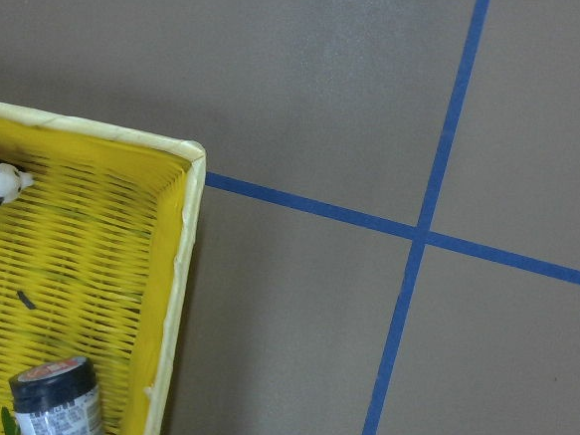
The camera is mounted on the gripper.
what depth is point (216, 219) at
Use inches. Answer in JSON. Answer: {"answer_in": 13.3}
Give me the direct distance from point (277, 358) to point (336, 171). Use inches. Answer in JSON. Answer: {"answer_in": 5.7}
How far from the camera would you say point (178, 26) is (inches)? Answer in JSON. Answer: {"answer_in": 13.4}
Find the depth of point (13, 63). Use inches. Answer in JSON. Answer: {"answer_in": 13.4}
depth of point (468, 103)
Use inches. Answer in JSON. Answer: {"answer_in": 13.5}
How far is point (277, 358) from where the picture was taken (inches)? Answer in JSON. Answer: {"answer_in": 13.3}
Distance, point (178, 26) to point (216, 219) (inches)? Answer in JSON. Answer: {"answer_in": 5.8}
